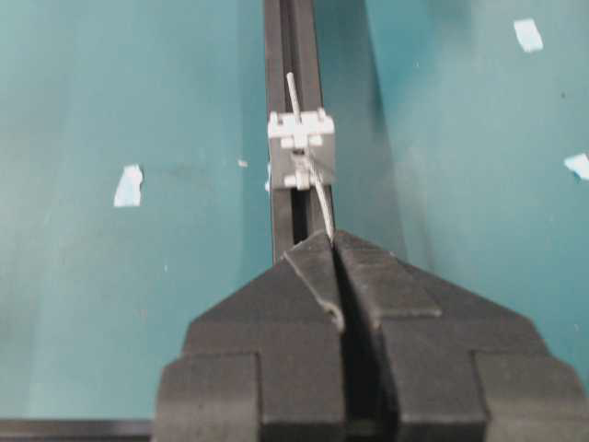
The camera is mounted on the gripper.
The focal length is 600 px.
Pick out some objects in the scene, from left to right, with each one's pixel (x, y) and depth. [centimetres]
1. white tape piece: [128, 191]; 23.9 cm
2. black aluminum rail: [290, 32]; 23.2 cm
3. white tape piece: [527, 34]; 27.2 cm
4. white tape piece: [578, 164]; 23.5 cm

